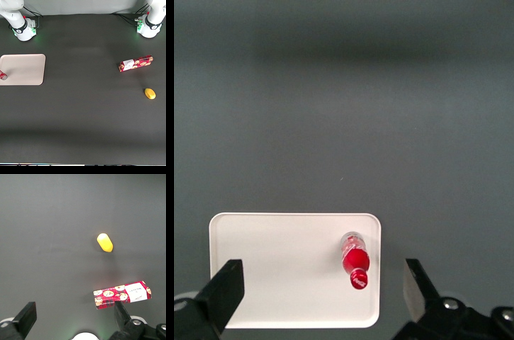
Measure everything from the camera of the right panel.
Would you say the bottle near [355, 261] is left or right of the gripper?
=> right
depth from camera for the bottle near [355, 261]
=> 46.2 centimetres
